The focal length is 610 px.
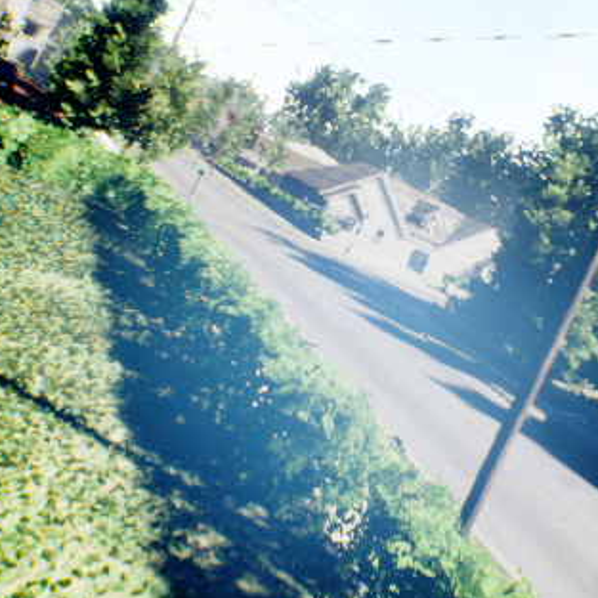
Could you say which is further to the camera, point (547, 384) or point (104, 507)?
point (547, 384)

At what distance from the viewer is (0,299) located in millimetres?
11639

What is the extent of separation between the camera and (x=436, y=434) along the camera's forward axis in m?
14.7

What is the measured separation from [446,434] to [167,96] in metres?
18.8

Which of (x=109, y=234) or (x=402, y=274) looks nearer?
(x=109, y=234)

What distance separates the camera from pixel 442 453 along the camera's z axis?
13598 millimetres

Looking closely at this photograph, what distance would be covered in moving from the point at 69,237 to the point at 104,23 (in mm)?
29916

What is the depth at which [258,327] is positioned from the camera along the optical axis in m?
9.73

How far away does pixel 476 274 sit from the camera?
2539 inches

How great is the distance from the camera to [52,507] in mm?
7110

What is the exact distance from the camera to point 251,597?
7.03 meters

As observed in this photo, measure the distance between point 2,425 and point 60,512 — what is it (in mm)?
1584

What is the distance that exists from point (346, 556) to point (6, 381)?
5.18m

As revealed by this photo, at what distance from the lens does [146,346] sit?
12383mm

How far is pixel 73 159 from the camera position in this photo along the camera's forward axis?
23543 millimetres

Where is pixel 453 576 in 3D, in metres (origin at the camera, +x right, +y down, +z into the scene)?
(1.37, 2.36, 5.43)

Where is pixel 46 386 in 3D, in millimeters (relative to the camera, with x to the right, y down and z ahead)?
(-3419, 1157, 9495)

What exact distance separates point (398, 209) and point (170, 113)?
35.3 m

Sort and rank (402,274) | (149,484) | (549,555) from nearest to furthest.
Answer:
1. (149,484)
2. (549,555)
3. (402,274)

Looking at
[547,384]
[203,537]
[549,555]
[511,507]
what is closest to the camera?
[203,537]

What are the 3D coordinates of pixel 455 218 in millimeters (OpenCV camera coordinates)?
(17863, -9086, 66598)

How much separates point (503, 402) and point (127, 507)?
1637 centimetres

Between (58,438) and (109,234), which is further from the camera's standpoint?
(109,234)
